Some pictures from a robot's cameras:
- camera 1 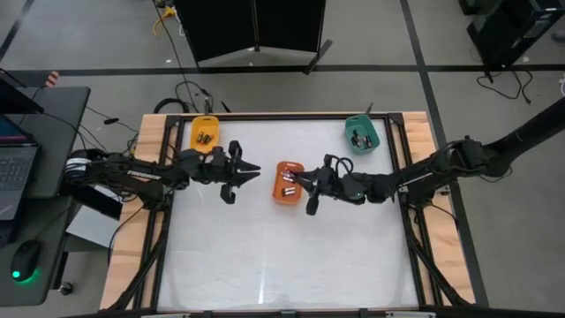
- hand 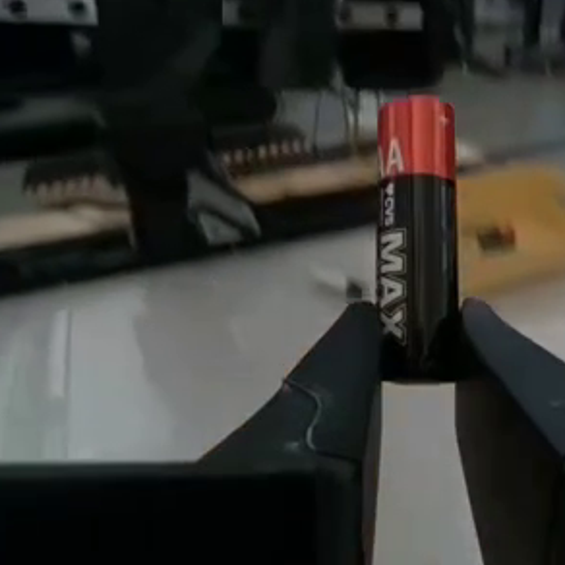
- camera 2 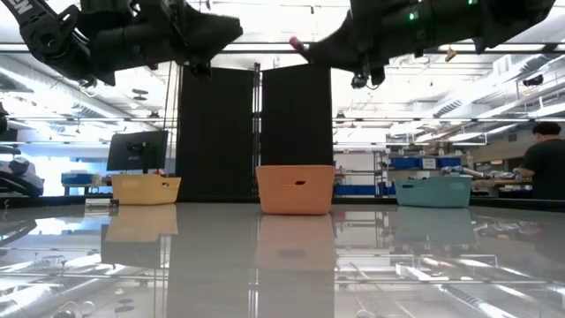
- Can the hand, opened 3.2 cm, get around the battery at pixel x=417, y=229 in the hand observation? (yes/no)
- Yes
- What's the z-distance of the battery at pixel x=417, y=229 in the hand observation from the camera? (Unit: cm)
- About 10.5 cm.
